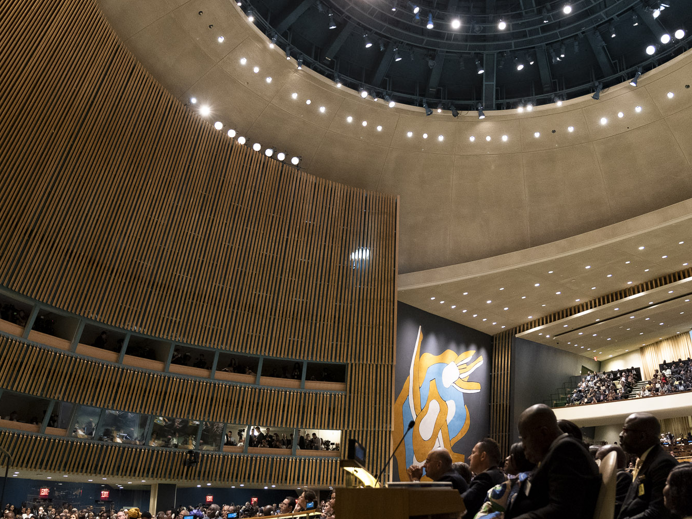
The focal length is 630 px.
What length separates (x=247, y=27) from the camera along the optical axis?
13.9 meters

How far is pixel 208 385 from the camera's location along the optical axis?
545 inches

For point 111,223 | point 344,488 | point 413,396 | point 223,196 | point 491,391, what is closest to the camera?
point 344,488

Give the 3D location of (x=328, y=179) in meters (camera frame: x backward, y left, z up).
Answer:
(-17.62, 0.48, 2.24)

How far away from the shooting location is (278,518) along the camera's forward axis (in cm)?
741

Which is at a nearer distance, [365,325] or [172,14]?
[172,14]

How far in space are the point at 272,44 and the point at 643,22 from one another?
862 centimetres

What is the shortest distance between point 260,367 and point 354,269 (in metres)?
3.53

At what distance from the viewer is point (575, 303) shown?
65.4 ft

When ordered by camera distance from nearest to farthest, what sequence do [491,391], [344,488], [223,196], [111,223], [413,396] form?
[344,488]
[111,223]
[223,196]
[413,396]
[491,391]

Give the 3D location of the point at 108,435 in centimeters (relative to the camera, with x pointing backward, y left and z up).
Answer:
(-1238, 465, -344)

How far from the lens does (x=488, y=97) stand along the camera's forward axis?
1599 cm

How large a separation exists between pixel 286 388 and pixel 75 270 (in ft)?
18.2

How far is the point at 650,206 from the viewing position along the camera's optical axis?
16498 mm

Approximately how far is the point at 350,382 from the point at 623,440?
12.4 m

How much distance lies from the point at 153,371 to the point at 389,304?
20.1 feet

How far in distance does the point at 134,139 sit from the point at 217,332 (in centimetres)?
449

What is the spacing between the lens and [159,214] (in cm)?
1326

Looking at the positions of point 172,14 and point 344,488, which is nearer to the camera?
point 344,488

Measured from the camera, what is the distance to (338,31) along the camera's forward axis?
51.1 ft

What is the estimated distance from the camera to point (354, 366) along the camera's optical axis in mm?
15638

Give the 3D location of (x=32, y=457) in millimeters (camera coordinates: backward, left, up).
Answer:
(-11313, 5613, -3545)

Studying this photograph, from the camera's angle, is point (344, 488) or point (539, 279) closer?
point (344, 488)
